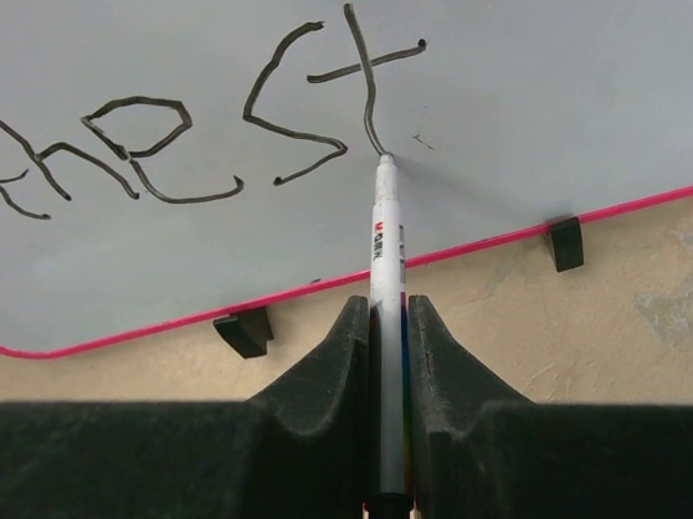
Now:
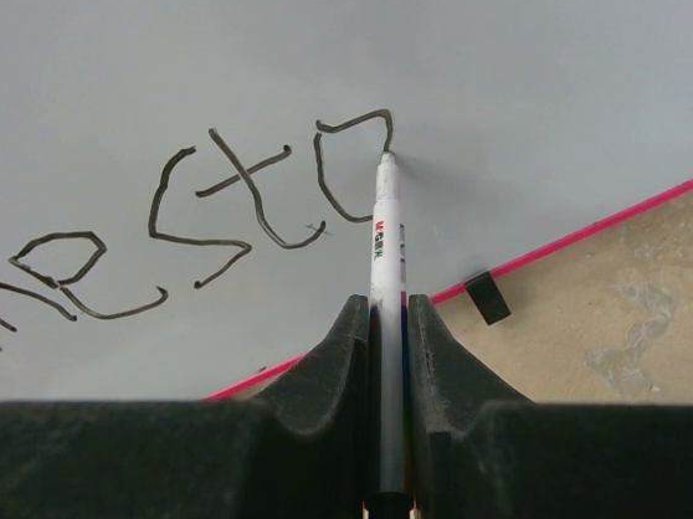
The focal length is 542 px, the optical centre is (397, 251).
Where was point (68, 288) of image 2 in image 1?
[139, 162]
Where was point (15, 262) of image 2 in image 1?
[87, 123]
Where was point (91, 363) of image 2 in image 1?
[140, 242]
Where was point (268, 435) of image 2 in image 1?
on the gripper
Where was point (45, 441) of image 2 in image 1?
on the gripper
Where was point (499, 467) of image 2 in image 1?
on the gripper
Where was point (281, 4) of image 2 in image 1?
out of view
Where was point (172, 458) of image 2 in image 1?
on the gripper
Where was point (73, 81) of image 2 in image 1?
out of view
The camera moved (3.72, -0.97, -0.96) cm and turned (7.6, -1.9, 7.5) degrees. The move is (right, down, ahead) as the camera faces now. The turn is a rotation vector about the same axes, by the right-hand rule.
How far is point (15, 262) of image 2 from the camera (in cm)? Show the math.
Same point in image 1: (87, 123)
Lens distortion: small
With the camera's turn undone = (87, 123) rotated by (-7.6, 1.9, -7.5) degrees = (107, 237)
Shift in x = 107 - 15 = 92 px
Pixels from centre = 107 - 397 = -290 px
Depth = (focal length * move right - pixels from centre * move ahead) / shift = (542 * 3.72 - (-290) * (-0.96)) / 92 = (2016.24 - 278.4) / 92 = 1737.84 / 92 = 18.9 cm
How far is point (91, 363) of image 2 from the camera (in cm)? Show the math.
Same point in image 1: (140, 242)
Lens distortion: small
With the camera's turn undone = (140, 242) rotated by (-7.6, 1.9, -7.5) degrees = (165, 346)
Shift in x = 165 - 91 = 74 px
Pixels from centre = 165 - 397 = -232 px
Depth = (focal length * move right - pixels from centre * move ahead) / shift = (542 * 3.72 - (-232) * (-0.96)) / 74 = (2016.24 - 222.72) / 74 = 1793.52 / 74 = 24.2 cm
